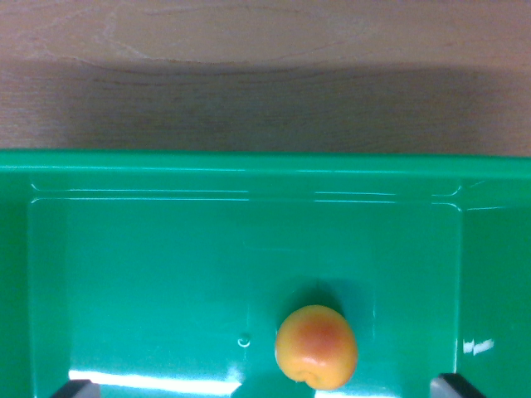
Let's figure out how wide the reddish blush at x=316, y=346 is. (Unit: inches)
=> ~1.2 inches.
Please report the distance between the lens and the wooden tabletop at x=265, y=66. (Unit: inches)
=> ~15.9 inches.
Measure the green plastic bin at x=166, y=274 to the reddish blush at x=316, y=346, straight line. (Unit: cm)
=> ~13.5 centimetres.
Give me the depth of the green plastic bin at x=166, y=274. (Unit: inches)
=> ~16.3 inches.
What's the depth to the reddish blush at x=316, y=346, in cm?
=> ~36.2 centimetres.
